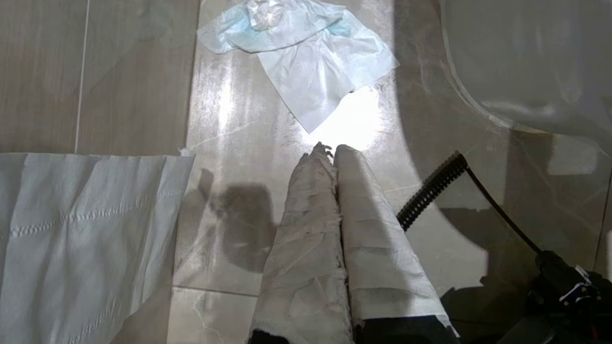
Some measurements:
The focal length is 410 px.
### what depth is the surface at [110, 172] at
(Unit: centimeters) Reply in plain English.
It's roughly 16.7 cm from the lens.

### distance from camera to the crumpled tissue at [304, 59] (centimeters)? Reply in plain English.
Somewhere near 57.9 cm.

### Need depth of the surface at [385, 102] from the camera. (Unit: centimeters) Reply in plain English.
Its depth is about 59.2 cm.

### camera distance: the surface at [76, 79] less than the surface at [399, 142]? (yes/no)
Yes

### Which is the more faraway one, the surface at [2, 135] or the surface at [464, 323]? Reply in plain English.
Probably the surface at [464, 323].

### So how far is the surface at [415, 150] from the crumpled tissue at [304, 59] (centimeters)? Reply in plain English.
~20.5 cm

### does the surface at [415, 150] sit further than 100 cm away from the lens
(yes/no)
No

